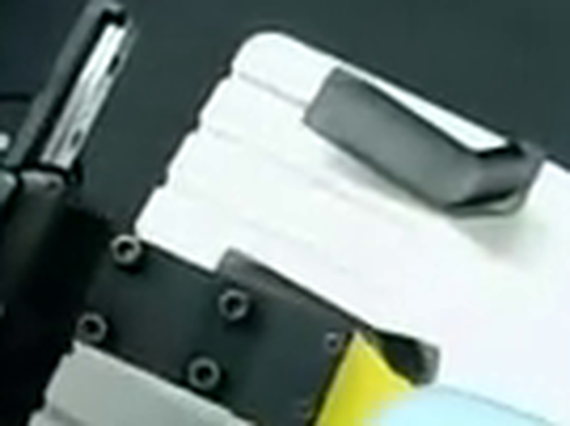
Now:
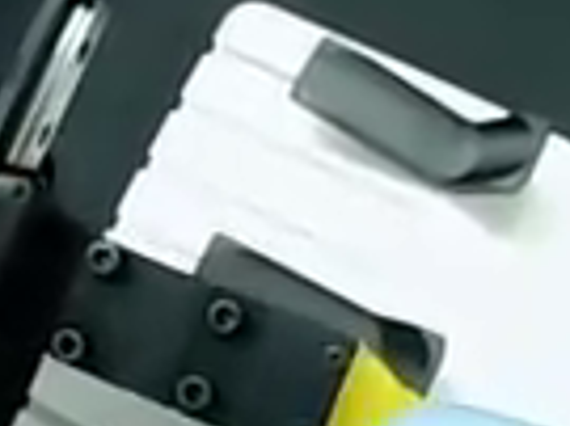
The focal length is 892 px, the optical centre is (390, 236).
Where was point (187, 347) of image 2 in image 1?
[200, 332]
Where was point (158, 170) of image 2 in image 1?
[175, 189]
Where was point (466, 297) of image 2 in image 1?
[462, 312]
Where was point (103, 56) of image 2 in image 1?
[131, 71]
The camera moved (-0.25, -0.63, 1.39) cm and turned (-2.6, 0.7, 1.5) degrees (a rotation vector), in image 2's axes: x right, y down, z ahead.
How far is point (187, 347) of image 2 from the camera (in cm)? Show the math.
In image 1: (200, 332)
Lens distortion: small
With the camera's turn undone = (200, 332) rotated by (2.6, -0.7, -1.5) degrees = (191, 296)
Disparity in y = 296 − 347 = -51 px
Pixels from centre = 296 − 236 = 60 px
Depth = (focal length × move down − pixels from centre × move ahead) / disparity = (892 × (-0.63) − 60 × 1.39) / (-51) = (-561.96 − 83.4) / (-51) = -645.36 / (-51) = 12.7 cm
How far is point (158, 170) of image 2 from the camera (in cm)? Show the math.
In image 1: (175, 189)
Lens distortion: too large to triangulate
Depth ≈ 25.8 cm
